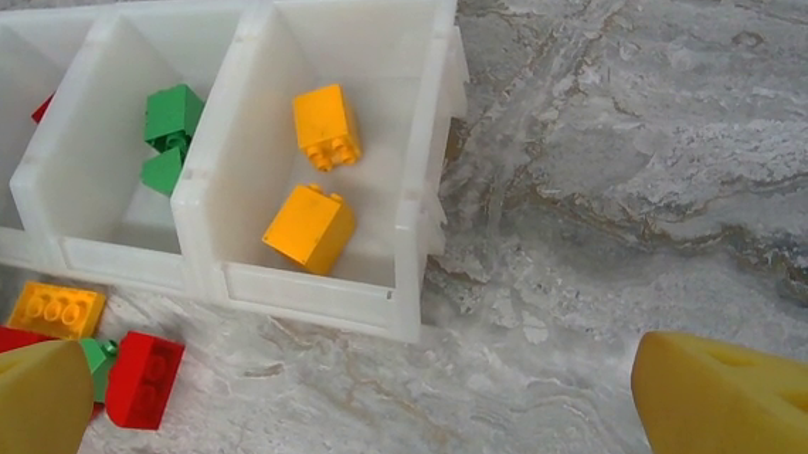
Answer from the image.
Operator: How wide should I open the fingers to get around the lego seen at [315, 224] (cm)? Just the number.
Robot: 4.2
